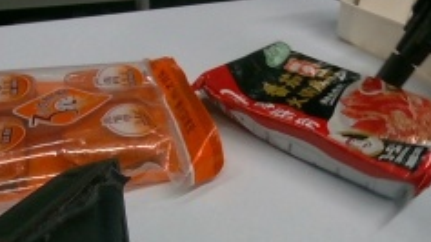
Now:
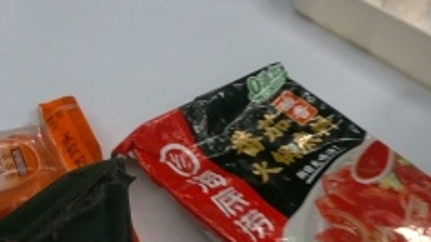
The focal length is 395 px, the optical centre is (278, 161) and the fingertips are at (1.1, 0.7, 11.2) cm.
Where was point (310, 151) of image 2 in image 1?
[323, 89]
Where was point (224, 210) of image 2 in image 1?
[282, 117]
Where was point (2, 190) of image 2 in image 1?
[117, 90]
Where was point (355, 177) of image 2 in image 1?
[364, 92]
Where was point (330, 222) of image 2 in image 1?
[357, 119]
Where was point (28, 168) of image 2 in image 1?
[135, 82]
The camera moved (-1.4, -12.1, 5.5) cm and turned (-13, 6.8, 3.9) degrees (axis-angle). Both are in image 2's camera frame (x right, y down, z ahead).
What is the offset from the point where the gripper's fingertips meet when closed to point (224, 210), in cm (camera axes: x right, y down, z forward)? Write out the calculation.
Same point in image 1: (282, 117)
Lens distortion: small
With the camera's turn undone = (282, 117) rotated by (13, -6.8, -3.9) degrees = (227, 23)
Shift in y = 23 - 210 = -187 px
Pixels from centre = 23 - 161 = -138 px
Depth = (focal length × move down - pixels from centre × move ahead) / shift = (395 × (-12.1) - (-138) × 5.5) / (-187) = (-4779.5 - (-759)) / (-187) = -4020.5 / (-187) = 21.5 cm
Right of the camera = (x - centre x) × depth / focal length = (224 - 278) × 21.5 / 395 = -2.9 cm
Down from the camera = (y - centre y) × depth / focal length = (210 - 161) × 21.5 / 395 = 2.7 cm
From the fingertips = (right, down, depth) - fingertips = (-2.9, 2.7, 21.5) - (1.1, 0.7, 11.2) = (-4.0, 2.0, 10.3) cm
If I closed now, would that point be between the fingertips? no
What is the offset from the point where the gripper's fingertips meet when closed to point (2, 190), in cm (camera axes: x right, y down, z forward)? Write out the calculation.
Same point in image 1: (117, 90)
Lens distortion: small
With the camera's turn undone = (117, 90) rotated by (13, -6.8, -3.9) degrees = (37, -1)
Shift in y = -1 - 190 = -191 px
Pixels from centre = -1 - 161 = -162 px
Depth = (focal length × move down - pixels from centre × move ahead) / shift = (395 × (-12.1) - (-162) × 5.5) / (-191) = (-4779.5 - (-891)) / (-191) = -3888.5 / (-191) = 20.4 cm
Right of the camera = (x - centre x) × depth / focal length = (2 - 278) × 20.4 / 395 = -14.3 cm
Down from the camera = (y - centre y) × depth / focal length = (190 - 161) × 20.4 / 395 = 1.5 cm
From the fingertips = (right, down, depth) - fingertips = (-14.3, 1.5, 20.4) - (1.1, 0.7, 11.2) = (-15.4, 0.8, 9.2) cm
If I closed now, would that point be between the fingertips? no
